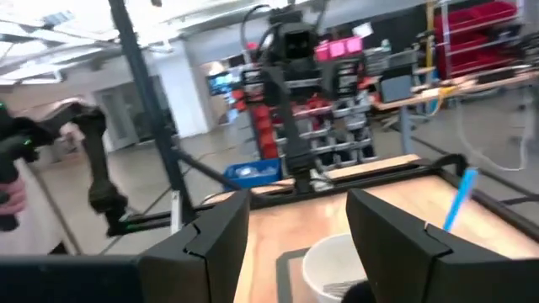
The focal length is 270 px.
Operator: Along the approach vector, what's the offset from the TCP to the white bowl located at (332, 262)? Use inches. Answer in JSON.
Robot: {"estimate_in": 10.9}
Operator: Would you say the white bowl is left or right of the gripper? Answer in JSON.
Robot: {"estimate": "right"}
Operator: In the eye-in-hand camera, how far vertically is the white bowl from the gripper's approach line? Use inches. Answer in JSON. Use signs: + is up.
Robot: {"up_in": -11.2}
